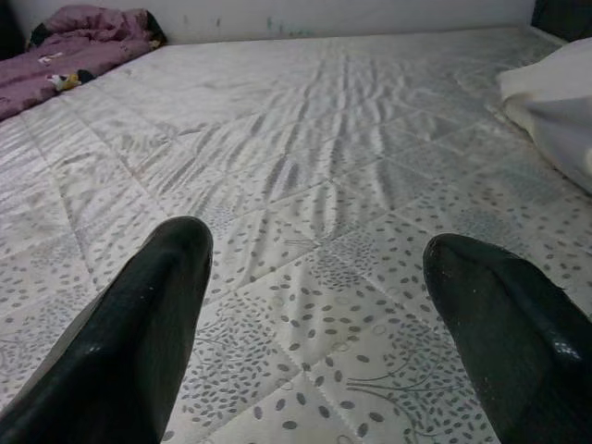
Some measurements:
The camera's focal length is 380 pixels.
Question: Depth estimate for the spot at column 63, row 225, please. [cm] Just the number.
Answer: 44.9

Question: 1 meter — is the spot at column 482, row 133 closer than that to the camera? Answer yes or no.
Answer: yes

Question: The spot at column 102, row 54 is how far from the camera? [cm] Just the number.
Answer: 117.2

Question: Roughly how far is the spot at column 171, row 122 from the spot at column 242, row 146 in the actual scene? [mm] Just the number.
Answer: 205

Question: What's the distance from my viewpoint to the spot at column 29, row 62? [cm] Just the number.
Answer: 115.6

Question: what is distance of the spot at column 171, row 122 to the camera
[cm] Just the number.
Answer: 71.2

